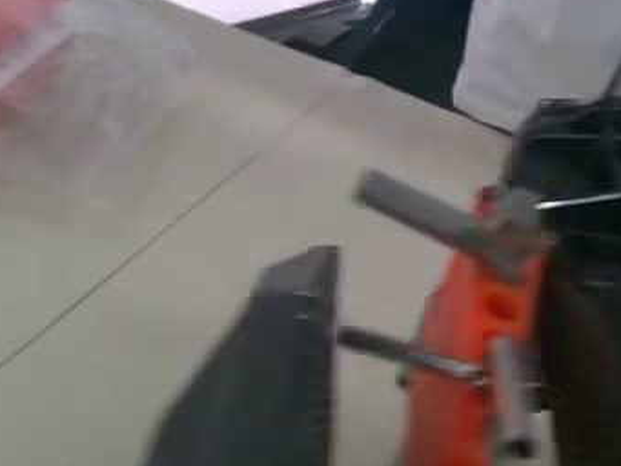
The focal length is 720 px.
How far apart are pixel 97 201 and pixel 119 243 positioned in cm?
4.5

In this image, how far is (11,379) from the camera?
0.33m

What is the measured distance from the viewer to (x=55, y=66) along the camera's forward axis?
1.725ft

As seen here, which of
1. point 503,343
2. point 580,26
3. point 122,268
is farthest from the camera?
point 580,26

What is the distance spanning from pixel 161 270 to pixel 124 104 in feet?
0.60

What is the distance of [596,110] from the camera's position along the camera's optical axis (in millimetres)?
143

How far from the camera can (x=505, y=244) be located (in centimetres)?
8.9

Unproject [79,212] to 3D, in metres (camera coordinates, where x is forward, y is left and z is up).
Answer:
(0.446, 0.138, 0.013)

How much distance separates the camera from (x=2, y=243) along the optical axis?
405 millimetres

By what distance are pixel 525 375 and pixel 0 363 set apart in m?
0.31

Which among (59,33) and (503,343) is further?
(59,33)

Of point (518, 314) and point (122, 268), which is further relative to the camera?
point (122, 268)

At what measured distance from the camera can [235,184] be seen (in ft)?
1.69

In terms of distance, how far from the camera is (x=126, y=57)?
57.2 centimetres

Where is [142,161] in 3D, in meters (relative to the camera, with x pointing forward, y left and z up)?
(0.513, 0.115, 0.051)

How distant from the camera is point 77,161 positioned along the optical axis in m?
0.48

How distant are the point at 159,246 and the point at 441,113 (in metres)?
0.42

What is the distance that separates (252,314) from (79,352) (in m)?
0.29

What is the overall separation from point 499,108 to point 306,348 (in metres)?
0.73

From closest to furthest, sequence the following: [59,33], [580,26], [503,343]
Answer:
[503,343]
[59,33]
[580,26]

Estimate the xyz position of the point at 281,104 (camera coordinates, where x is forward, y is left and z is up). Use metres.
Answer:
(0.661, 0.026, 0.117)

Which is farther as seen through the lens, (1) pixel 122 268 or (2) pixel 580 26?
(2) pixel 580 26

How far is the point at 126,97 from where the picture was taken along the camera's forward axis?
0.56 metres
